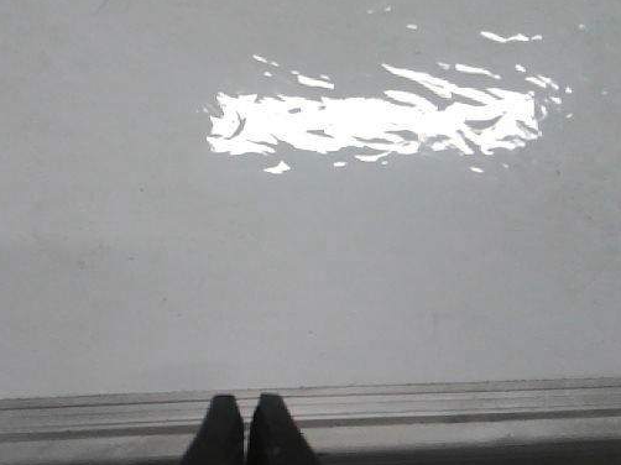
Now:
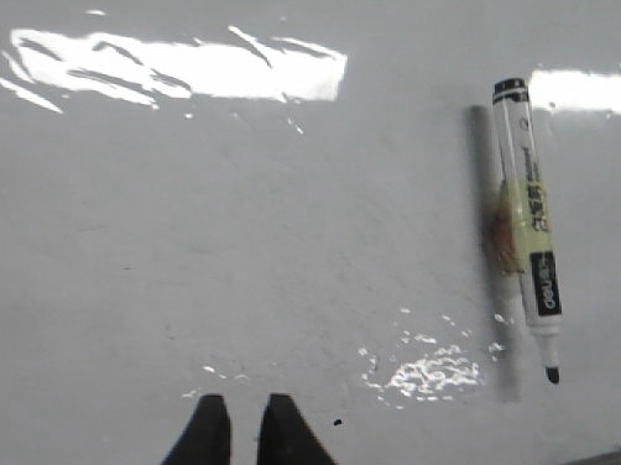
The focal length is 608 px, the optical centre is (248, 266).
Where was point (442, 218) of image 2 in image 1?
out of view
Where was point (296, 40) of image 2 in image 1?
out of view
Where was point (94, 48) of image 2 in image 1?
out of view
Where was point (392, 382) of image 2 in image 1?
out of view
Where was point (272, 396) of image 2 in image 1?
on the gripper
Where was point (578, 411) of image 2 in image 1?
out of view
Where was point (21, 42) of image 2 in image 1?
out of view
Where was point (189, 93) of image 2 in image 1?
out of view
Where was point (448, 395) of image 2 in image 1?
out of view
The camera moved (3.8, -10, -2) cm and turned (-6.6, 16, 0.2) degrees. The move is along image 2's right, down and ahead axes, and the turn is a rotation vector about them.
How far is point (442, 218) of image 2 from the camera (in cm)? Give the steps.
In image 1: out of view, so can't triangulate
Estimated depth: about 29.0 cm
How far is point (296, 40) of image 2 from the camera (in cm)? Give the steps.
In image 1: out of view, so can't triangulate
Estimated depth: about 27.3 cm
